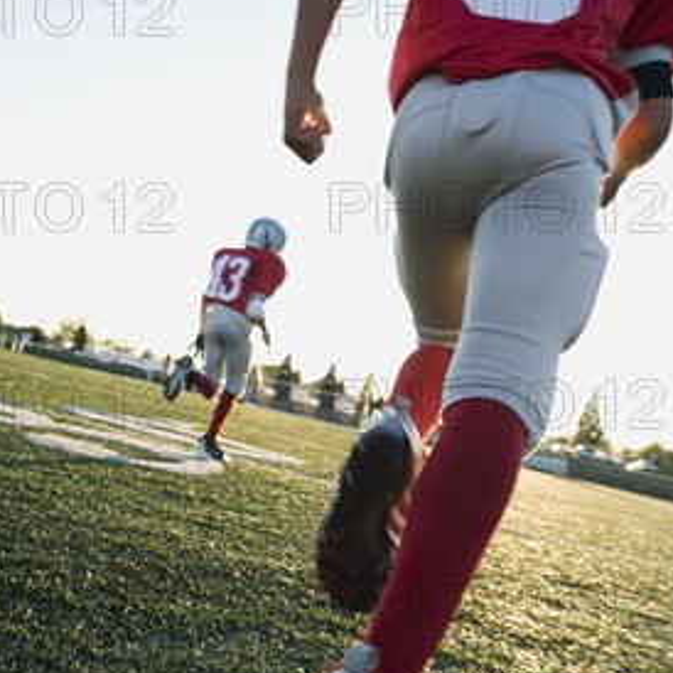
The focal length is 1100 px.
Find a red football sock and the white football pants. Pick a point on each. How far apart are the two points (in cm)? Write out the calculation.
Red football sock: pixel (445, 539), depth ≈ 116.8 cm
White football pants: pixel (504, 227), depth ≈ 130.8 cm
Difference in the image plane ≈ 34.8 cm
Depth difference = 130.8 − 116.8 = 14.0 cm
Straight-line distance = √(difference in the image plane² + depth difference²) = √(34.8² + 14.0²) = 37.5 cm
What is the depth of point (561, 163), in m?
1.29
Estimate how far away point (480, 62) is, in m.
1.36
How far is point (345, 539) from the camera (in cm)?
130.4
